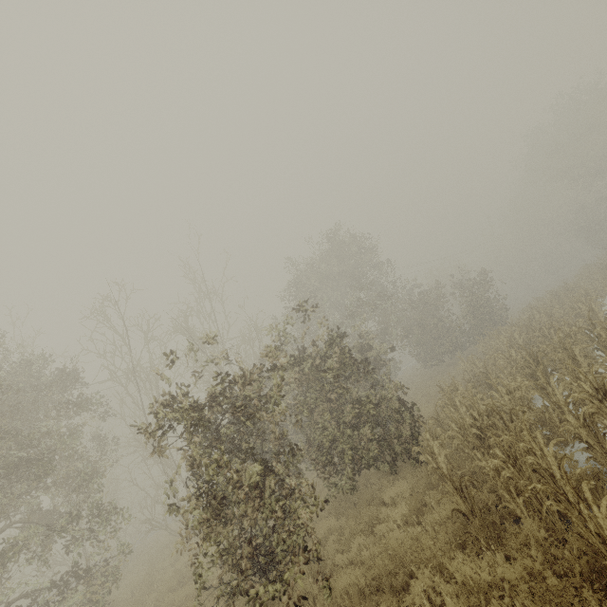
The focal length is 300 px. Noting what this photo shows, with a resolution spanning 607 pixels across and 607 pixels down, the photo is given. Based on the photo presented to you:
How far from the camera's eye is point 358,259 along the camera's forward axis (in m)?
22.4

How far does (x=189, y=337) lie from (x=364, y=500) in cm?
1097

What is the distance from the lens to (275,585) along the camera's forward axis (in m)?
4.98

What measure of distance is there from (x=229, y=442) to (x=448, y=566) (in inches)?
169

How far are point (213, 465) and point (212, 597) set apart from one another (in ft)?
20.9

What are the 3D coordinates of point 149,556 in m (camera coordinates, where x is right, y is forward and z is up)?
(-7.99, 15.74, -13.11)

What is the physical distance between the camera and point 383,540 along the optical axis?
6.14 meters

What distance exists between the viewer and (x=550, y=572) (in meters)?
4.00

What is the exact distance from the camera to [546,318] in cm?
1547

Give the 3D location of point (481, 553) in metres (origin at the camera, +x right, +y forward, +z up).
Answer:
(2.90, 4.94, -4.07)

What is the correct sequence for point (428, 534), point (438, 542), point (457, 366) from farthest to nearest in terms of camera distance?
1. point (457, 366)
2. point (428, 534)
3. point (438, 542)

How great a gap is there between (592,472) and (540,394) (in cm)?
229

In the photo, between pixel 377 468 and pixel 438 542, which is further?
pixel 377 468

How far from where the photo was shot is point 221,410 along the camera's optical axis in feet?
21.0

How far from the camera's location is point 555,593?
3590mm

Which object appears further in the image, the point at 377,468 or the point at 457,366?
the point at 457,366

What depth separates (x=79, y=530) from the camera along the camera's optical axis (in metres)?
9.18

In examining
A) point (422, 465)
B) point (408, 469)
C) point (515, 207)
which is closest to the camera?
point (422, 465)

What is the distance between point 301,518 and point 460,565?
2.90 meters

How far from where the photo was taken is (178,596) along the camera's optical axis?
9711mm

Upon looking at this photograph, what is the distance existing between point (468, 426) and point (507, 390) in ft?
6.00

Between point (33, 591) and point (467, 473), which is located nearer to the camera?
point (467, 473)

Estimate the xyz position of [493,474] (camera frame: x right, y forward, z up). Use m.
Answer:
(3.39, 5.42, -3.06)
